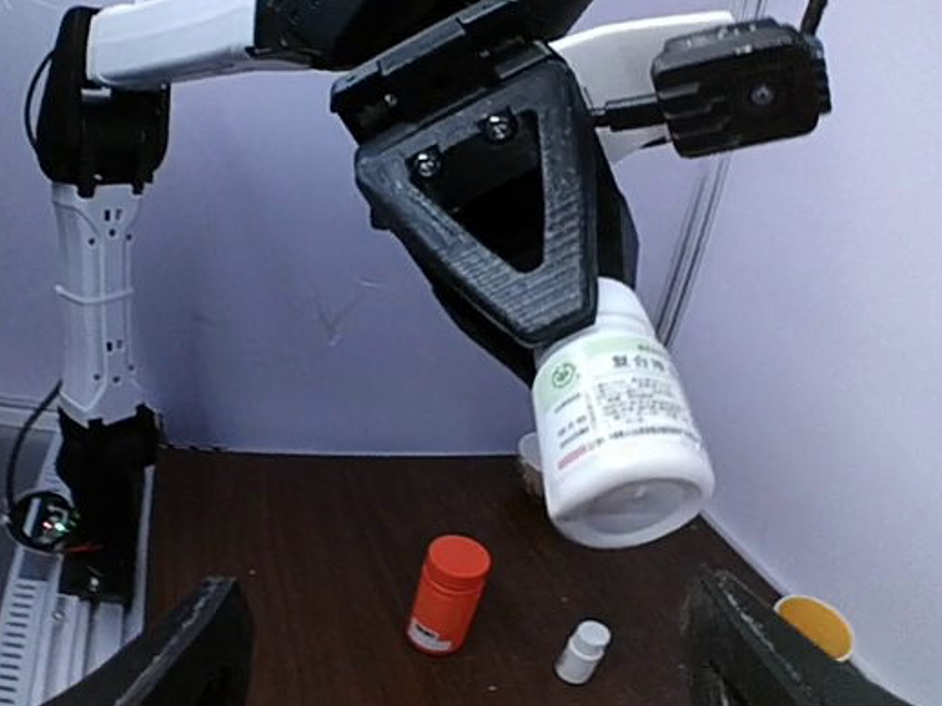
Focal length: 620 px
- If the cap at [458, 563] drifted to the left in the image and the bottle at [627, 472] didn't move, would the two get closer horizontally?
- no
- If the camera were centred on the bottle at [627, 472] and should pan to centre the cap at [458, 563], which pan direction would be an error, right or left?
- right
